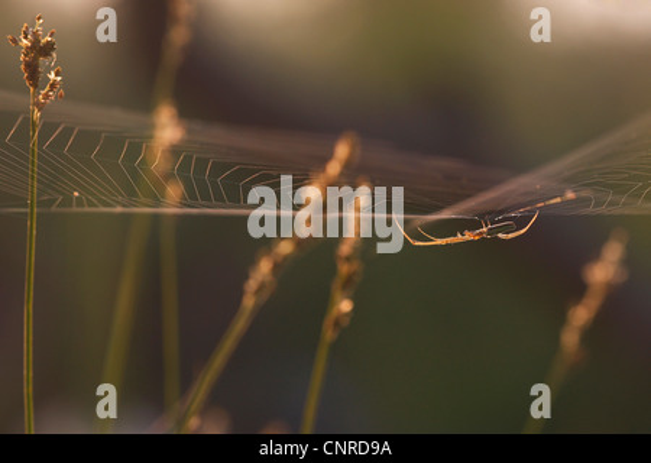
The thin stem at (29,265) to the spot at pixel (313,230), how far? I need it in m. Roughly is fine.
Just about 0.09 meters.

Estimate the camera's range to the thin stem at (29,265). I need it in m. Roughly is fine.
It's roughly 0.26 meters from the lens.

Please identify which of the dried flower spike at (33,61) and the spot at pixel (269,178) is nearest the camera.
The dried flower spike at (33,61).

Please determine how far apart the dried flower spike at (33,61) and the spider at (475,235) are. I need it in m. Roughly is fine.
About 0.13 meters, straight-line.

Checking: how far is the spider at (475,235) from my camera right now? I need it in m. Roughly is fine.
0.31 meters.

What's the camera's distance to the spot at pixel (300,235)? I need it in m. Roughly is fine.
Around 0.31 meters.

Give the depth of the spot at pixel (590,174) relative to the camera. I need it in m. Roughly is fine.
Around 0.34 meters.

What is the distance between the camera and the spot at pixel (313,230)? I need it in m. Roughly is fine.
0.31 meters or so.

